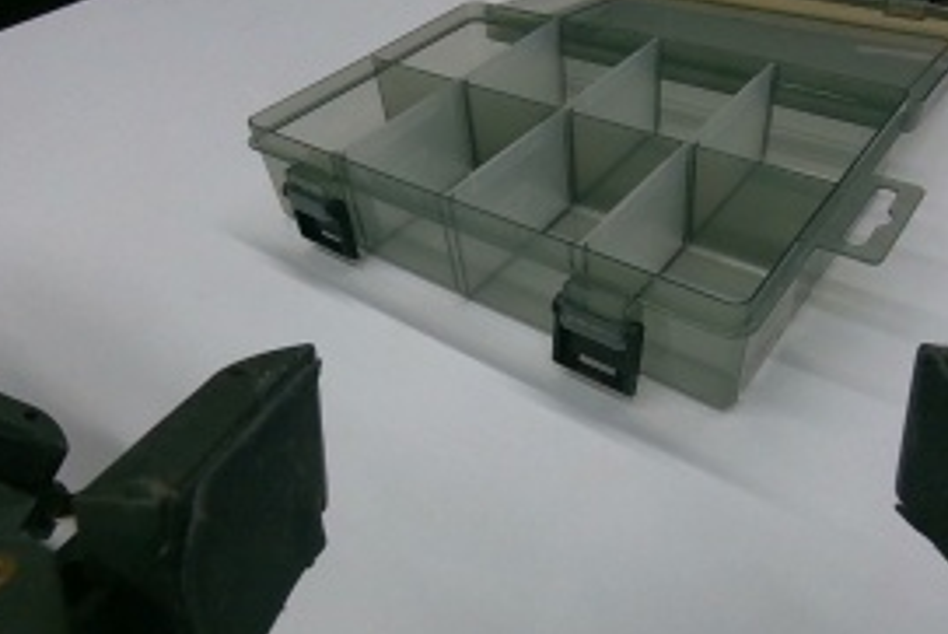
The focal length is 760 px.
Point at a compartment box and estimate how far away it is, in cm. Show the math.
Pixel: (596, 152)
Endpoints: (255, 131), (907, 216)
Size in pixels = sqrt((907 - 255)**2 + (216 - 131)**2) = 658 px
Real size ~ 21.5 cm
Depth = focal length * real size / size in pixels = 760 * 21.5 / 658 = 24.8 cm
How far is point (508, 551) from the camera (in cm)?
18.7
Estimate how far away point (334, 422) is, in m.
0.22
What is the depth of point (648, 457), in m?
0.20
